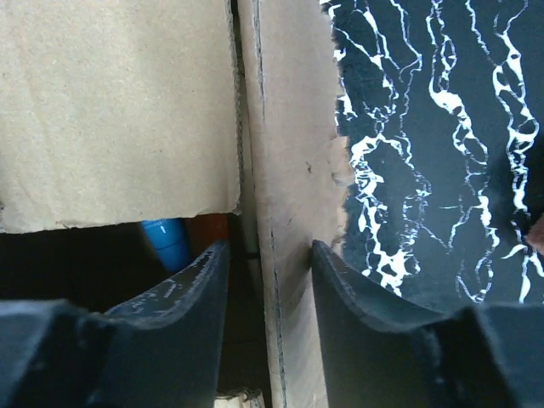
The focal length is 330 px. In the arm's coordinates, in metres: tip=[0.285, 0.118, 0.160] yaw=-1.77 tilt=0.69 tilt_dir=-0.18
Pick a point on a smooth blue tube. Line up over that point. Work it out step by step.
Smooth blue tube: at (167, 235)
Where the gripper would land: (271, 251)
Error right in the picture ≈ -0.085 m
Error up in the picture ≈ -0.021 m, ignoring height (the point only appears above the landing spot because of the viewpoint)
Picture right, in the arm's axes = (cos(yaw), sin(yaw)) = (cos(-1.77), sin(-1.77)) = (-0.198, -0.980)
Picture up, in the arm's axes = (-sin(yaw), cos(yaw)) = (0.980, -0.198)
Move = error right * picture right + error up * picture up = -0.085 * (-0.198, -0.980) + (-0.021) * (0.980, -0.198) = (-0.004, 0.087) m
Goal = tip + move = (0.285, 0.118) + (-0.004, 0.087) = (0.281, 0.205) m
Distance to move = sqrt((-0.004)^2 + 0.087^2) = 0.087 m
Already lined up (within 0.02 m)? 0.087 >= 0.02, so no
